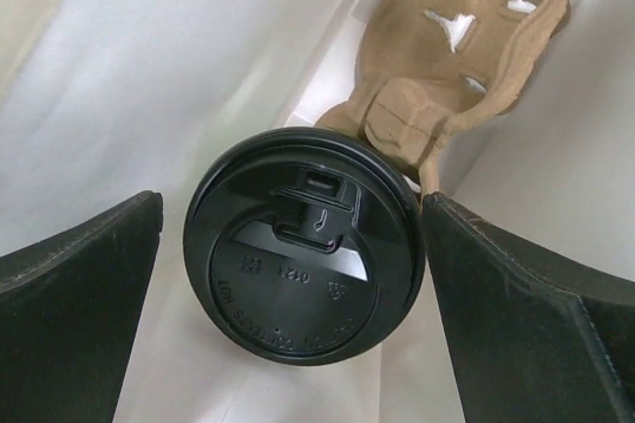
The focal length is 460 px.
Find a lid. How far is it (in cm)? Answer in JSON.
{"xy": [302, 240], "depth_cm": 15.7}
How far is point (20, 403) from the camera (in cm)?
7.7
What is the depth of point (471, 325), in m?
0.11
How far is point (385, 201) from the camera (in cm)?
15.1
